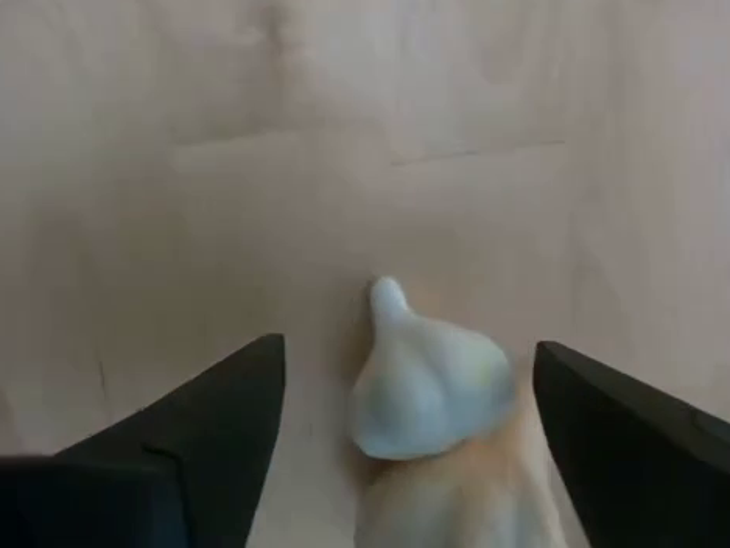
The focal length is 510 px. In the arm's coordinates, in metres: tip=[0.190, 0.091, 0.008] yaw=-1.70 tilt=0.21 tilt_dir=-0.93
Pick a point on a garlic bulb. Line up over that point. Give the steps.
Garlic bulb: at (424, 388)
Going straight down, the gripper lands at: (416, 356)
Error right in the picture ≈ -0.001 m
Error up in the picture ≈ -0.003 m
Picture right, in the arm's axes = (cos(yaw), sin(yaw)) = (cos(-1.70), sin(-1.70)) = (-0.129, -0.992)
Picture up, in the arm's axes = (-sin(yaw), cos(yaw)) = (0.992, -0.129)
Move = error right × picture right + error up × picture up = -0.001 × (-0.129, -0.992) + (-0.003) × (0.992, -0.129) = (-0.003, 0.001) m
New position = tip + move = (0.190, 0.091) + (-0.003, 0.001) = (0.187, 0.092) m
Length of the move = √((-0.003)² + 0.001²) = 0.003 m
Lined up already (within 0.02 m)? 0.003 < 0.02, so yes
